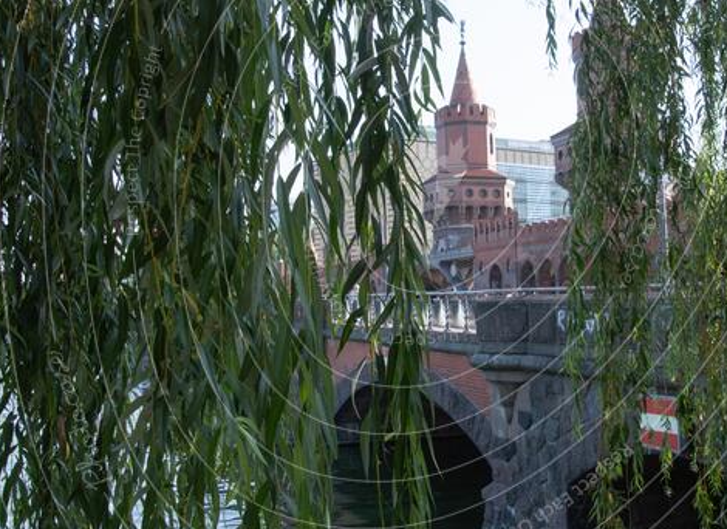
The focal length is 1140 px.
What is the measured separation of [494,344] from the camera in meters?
11.0

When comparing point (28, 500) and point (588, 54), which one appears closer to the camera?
point (28, 500)

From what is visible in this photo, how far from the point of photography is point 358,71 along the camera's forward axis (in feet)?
5.44

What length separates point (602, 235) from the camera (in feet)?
11.8

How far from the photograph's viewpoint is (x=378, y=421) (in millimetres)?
1679

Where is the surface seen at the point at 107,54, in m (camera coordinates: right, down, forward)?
(-0.37, -0.31, 1.69)

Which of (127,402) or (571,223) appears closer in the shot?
(127,402)

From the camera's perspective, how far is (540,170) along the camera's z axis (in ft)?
14.0

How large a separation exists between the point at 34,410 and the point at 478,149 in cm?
243

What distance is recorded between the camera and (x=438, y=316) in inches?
472

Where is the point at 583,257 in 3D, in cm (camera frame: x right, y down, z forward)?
(71, -2, 362)

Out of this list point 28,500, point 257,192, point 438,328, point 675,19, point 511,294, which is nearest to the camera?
point 257,192

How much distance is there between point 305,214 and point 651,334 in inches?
102

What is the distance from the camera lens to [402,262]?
5.43ft

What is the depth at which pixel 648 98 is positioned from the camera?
3.46m

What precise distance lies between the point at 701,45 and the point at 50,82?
2.15 meters

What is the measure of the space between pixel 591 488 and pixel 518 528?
7435 millimetres

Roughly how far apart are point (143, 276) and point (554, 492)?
9.62 m

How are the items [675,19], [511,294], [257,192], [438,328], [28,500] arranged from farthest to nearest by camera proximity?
[438,328], [511,294], [675,19], [28,500], [257,192]

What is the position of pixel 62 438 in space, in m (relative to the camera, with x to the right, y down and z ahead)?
(-0.48, 0.28, 1.89)

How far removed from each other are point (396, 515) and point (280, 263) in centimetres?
42

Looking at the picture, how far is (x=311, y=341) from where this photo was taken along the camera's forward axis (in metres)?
1.53

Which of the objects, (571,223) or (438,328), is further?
(438,328)
